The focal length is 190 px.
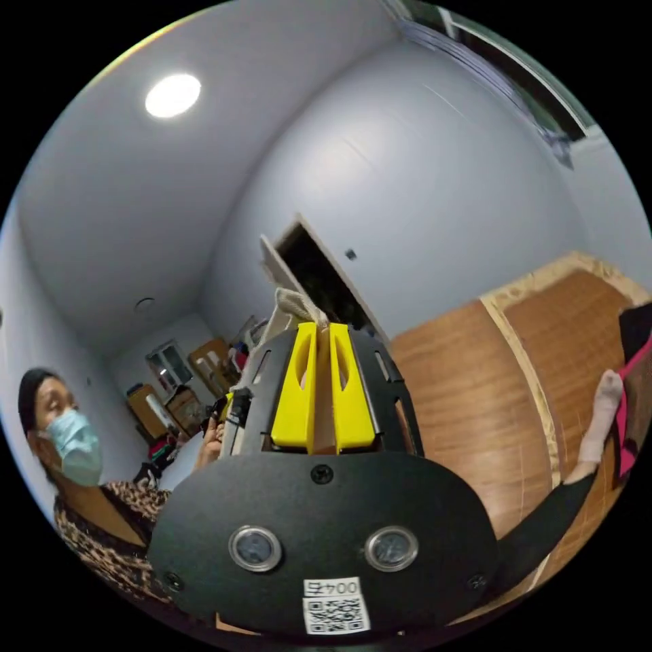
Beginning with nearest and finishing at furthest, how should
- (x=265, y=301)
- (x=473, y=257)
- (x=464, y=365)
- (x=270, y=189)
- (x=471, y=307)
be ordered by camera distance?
(x=464, y=365) → (x=471, y=307) → (x=473, y=257) → (x=270, y=189) → (x=265, y=301)

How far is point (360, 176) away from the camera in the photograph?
1.61 m

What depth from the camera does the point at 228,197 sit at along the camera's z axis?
2.38 meters

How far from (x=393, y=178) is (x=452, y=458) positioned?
7.283 ft

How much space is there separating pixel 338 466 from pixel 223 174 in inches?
129.01

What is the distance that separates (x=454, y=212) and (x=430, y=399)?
5.803 ft

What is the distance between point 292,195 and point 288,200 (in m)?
0.08

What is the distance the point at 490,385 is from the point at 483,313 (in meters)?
0.61

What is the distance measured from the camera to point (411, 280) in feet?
6.39

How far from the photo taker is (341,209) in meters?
1.90

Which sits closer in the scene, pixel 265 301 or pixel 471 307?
pixel 471 307

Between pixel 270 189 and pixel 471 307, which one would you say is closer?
pixel 471 307

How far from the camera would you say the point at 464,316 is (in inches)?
42.19

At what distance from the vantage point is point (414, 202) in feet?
5.00

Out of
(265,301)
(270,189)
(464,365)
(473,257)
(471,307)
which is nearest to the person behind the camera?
(464,365)

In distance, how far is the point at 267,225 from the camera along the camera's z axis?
245.0cm

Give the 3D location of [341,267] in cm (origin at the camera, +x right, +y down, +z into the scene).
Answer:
(19.2, -80.6, 228.9)

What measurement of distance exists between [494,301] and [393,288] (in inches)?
49.00

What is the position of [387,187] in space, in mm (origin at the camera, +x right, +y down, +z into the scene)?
(620, -1480, 1558)

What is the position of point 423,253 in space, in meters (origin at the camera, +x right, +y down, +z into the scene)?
(1.008, -0.823, 1.744)

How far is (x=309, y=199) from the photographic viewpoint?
1.99 metres

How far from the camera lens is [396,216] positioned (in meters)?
1.68

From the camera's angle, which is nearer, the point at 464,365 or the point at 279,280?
the point at 464,365
